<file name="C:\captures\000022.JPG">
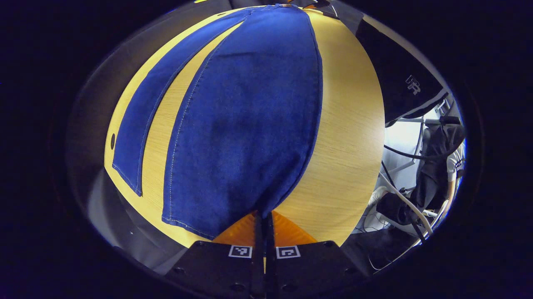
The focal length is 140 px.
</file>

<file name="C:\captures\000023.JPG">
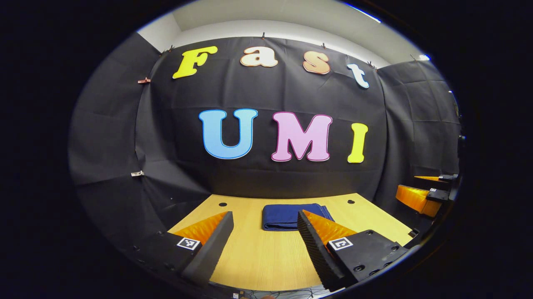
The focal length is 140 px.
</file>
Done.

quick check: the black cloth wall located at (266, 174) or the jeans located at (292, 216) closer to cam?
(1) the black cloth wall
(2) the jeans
(2) the jeans
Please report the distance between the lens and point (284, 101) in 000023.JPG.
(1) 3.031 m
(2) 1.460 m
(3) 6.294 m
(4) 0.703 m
(4) 0.703 m
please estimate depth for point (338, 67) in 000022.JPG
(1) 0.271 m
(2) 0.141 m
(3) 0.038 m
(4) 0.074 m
(2) 0.141 m
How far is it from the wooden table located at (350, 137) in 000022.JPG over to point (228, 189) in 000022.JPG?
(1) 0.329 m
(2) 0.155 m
(2) 0.155 m
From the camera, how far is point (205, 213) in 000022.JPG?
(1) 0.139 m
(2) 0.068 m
(1) 0.139 m
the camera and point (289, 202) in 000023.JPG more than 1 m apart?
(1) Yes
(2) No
(2) No
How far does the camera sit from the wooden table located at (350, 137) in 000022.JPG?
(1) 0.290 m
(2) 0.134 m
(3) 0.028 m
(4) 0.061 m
(2) 0.134 m
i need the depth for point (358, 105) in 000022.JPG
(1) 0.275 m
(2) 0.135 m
(2) 0.135 m
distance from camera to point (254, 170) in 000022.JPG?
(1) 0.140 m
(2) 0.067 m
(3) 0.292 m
(1) 0.140 m
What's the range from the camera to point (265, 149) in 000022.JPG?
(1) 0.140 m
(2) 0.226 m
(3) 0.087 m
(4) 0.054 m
(1) 0.140 m
